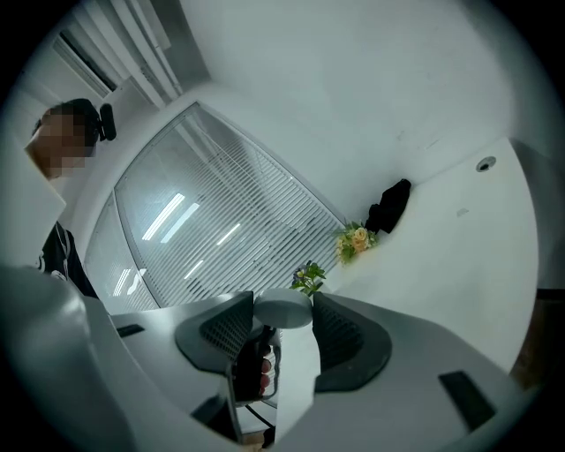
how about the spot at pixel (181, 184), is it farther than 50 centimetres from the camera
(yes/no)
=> yes
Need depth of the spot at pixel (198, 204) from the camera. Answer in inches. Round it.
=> 26 inches
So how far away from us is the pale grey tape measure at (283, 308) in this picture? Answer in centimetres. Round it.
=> 9 centimetres
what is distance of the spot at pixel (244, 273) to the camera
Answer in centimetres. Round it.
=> 61 centimetres
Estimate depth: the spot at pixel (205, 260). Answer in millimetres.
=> 613 millimetres
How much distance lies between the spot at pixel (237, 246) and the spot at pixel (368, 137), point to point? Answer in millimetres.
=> 790 millimetres
